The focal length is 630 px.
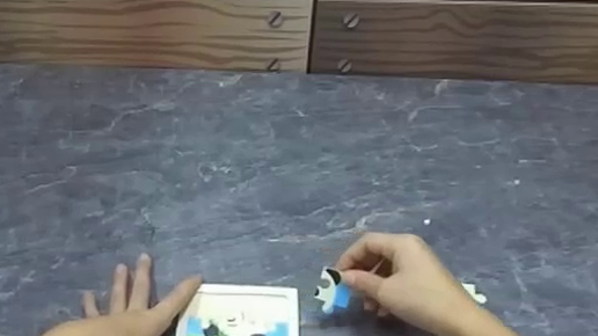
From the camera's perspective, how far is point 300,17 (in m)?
0.812

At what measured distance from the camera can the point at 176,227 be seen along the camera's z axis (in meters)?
0.644

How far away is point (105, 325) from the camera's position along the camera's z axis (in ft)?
1.538

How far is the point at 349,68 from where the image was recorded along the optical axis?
86.1 centimetres

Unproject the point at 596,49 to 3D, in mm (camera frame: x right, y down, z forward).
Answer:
(372, -146, 863)

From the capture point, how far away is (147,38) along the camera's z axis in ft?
2.737

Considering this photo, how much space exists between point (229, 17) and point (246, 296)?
388 millimetres

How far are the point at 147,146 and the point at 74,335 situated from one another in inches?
12.74

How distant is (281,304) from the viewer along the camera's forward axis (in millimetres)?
577

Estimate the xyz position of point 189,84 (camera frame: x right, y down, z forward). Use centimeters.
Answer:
(-14.3, -10.8, 82.5)

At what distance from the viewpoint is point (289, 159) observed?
730mm

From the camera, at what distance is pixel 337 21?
2.680 ft

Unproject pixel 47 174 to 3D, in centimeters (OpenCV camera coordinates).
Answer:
(-28.3, 0.6, 68.7)

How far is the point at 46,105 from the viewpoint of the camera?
776 mm
